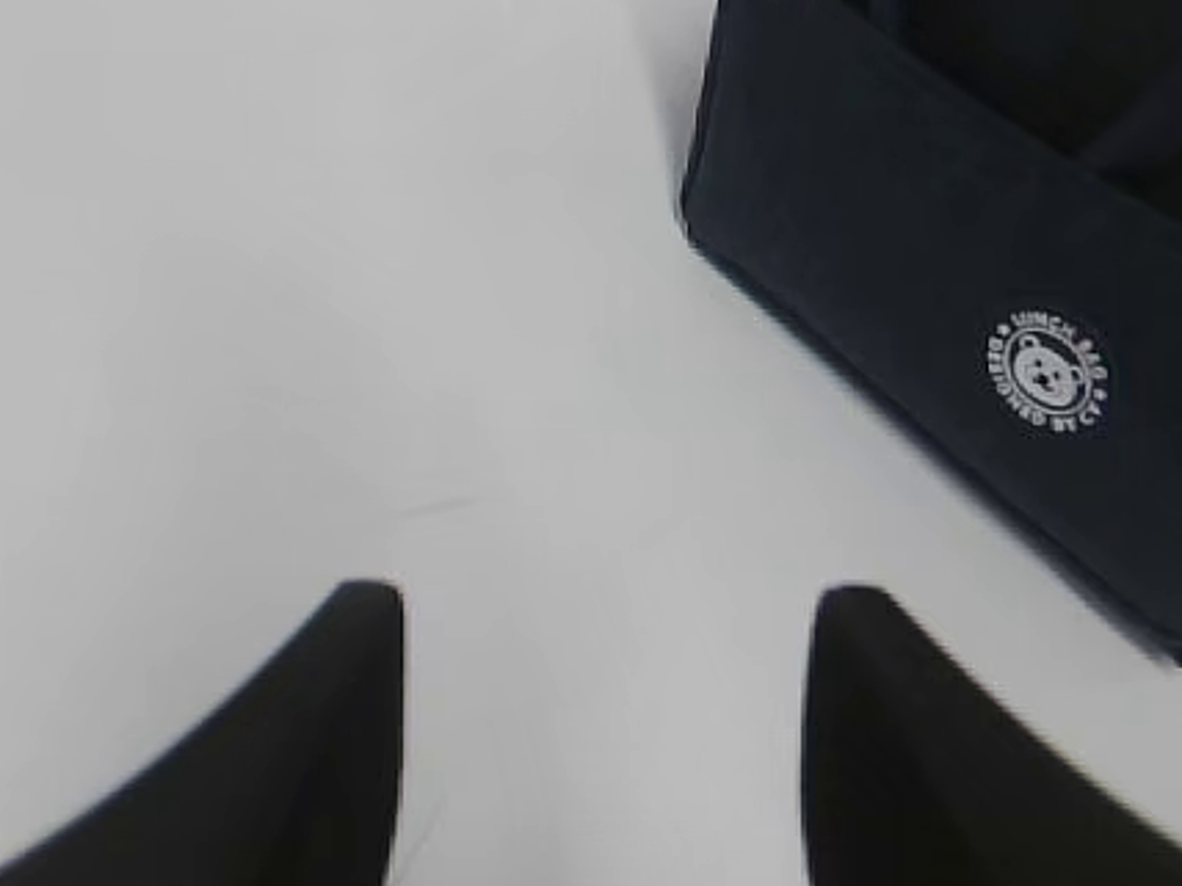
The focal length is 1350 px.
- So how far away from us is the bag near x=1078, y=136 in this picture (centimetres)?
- around 31.9 centimeters
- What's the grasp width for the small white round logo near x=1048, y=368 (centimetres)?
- around 3.3 centimeters
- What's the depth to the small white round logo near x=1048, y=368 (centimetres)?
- around 34.9 centimeters
